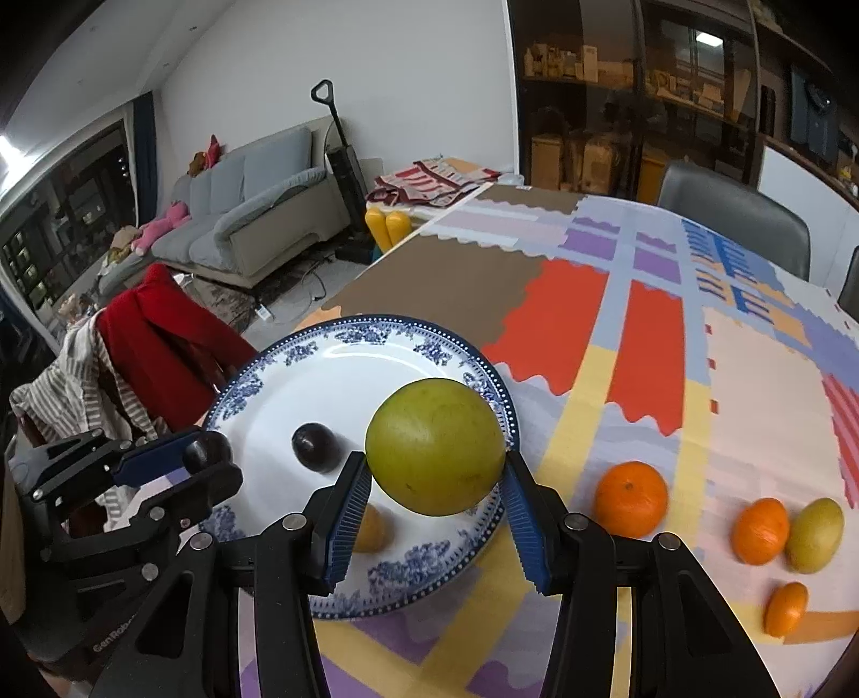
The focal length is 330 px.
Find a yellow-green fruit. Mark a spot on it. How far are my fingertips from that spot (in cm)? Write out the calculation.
Where the fingertips would meet: pixel (437, 461), depth ≈ 12.9 cm
Yellow-green fruit: pixel (434, 446), depth ≈ 10.2 cm
Forward = object depth − fingertip depth = 10.2 − 12.9 = -2.7 cm
Right of the fingertips ≈ -0.1 cm
Down from the fingertips ≈ -1.3 cm
Total distance = √(forward² + right² + down²) = √((-2.7)² + (-0.1)² + (-1.3)²) = 3.0 cm
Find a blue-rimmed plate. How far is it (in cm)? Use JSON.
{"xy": [332, 371], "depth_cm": 23.9}
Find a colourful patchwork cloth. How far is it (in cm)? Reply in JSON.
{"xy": [633, 333], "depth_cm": 24.2}
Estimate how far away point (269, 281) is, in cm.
188.8
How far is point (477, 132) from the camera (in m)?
1.246
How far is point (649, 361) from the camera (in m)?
0.219
